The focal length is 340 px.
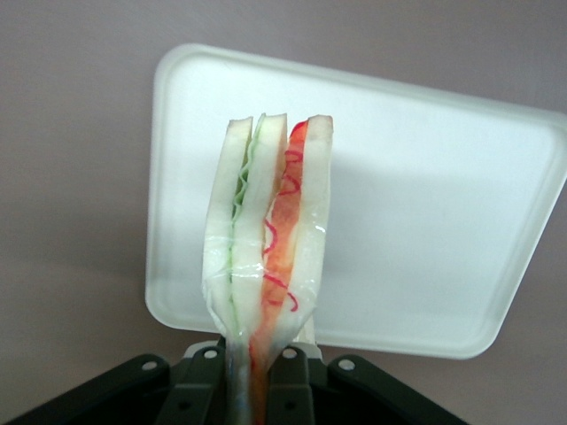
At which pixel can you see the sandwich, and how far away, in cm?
[266,239], 12.8 cm

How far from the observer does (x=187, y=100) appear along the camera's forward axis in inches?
11.50

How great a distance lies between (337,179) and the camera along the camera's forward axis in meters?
0.322

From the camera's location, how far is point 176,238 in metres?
0.332

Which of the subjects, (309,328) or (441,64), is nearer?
(309,328)

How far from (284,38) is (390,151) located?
135 millimetres

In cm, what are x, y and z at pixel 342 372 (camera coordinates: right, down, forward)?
(1.7, 4.8, 10.5)

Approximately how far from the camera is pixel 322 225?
5.08 inches

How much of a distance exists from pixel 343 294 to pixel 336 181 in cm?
12.3

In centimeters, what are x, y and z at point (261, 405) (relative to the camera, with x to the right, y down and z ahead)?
(-0.7, 5.8, 10.6)

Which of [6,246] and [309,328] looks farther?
[6,246]

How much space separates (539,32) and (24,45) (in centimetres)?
42.6

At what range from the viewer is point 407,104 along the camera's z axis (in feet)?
0.998

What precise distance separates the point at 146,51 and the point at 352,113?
180mm

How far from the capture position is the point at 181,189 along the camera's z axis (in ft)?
1.039

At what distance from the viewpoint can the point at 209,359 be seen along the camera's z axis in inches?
4.49

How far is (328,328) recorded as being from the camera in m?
0.375

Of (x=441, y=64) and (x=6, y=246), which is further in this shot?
(x=6, y=246)
